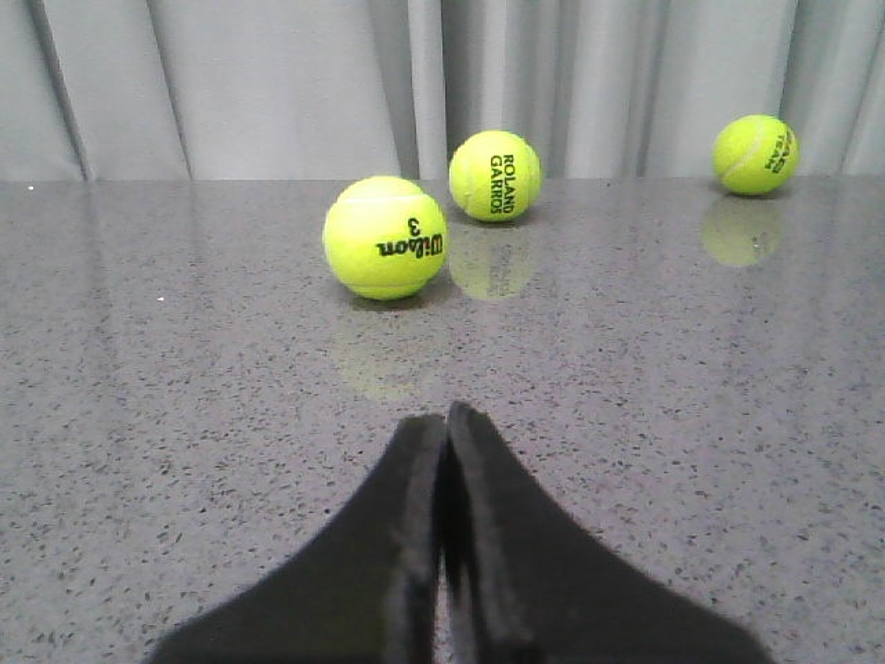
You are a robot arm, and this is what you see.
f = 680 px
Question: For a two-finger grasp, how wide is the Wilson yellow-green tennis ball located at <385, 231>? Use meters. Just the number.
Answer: 0.065

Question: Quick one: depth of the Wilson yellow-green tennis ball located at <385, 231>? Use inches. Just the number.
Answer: 13.7

